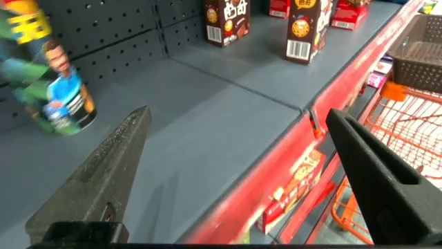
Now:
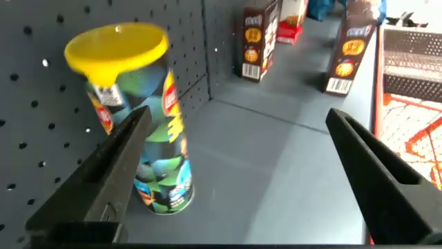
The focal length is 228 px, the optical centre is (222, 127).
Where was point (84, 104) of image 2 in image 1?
out of view
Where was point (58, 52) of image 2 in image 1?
out of view
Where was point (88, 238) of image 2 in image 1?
on the gripper
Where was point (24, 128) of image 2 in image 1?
out of view
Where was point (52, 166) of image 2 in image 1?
out of view
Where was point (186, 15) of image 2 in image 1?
out of view
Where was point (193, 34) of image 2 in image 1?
out of view
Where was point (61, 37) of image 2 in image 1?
out of view
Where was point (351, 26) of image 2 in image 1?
out of view
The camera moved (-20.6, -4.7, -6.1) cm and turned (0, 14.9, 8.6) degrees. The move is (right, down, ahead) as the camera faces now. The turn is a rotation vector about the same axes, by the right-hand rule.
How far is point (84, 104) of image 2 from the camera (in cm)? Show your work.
Same point in image 1: out of view, so can't triangulate
Depth ≈ 22.2 cm
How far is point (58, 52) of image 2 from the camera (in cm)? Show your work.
Same point in image 1: out of view, so can't triangulate
Depth ≈ 18.7 cm
